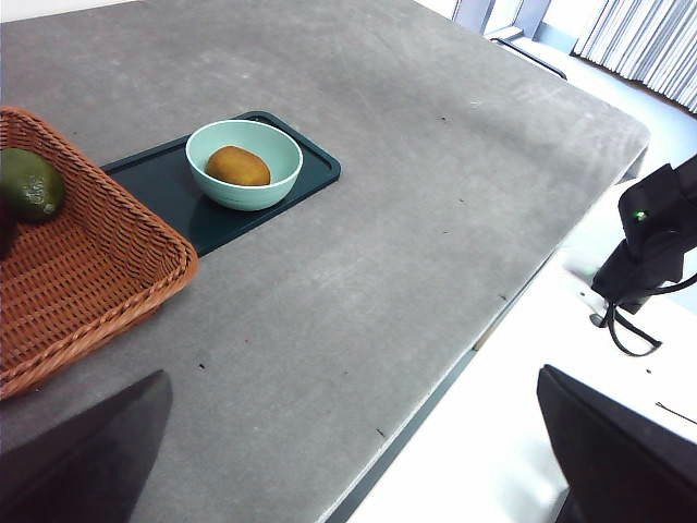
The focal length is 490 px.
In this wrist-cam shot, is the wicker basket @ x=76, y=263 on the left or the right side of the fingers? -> Left
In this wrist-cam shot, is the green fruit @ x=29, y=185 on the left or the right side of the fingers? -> Left
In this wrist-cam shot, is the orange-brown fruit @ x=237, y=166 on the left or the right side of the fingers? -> Left
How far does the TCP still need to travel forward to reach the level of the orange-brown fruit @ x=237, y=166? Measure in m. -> About 0.425 m
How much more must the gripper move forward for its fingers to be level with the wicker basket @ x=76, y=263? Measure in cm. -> About 31.1 cm
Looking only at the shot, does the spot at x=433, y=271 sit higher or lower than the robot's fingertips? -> Higher
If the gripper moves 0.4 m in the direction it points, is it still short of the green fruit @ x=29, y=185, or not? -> No
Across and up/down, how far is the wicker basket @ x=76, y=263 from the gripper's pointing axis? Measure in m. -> Left by 0.252 m and down by 0.086 m
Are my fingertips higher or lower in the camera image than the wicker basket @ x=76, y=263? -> Lower
